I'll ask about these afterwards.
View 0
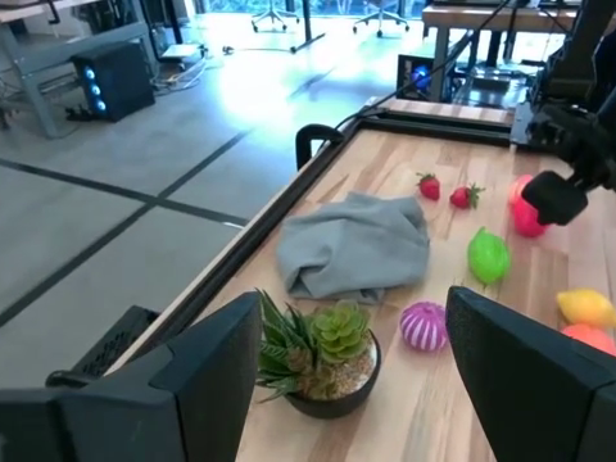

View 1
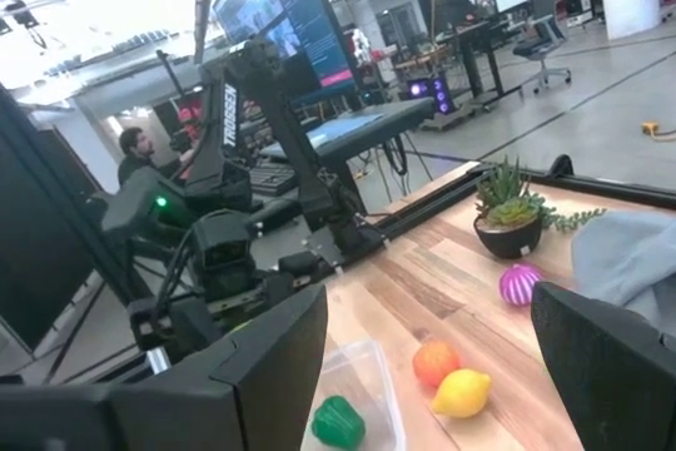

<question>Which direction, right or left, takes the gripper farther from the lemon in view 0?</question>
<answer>left</answer>
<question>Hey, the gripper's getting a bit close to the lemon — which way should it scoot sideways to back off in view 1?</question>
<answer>left</answer>
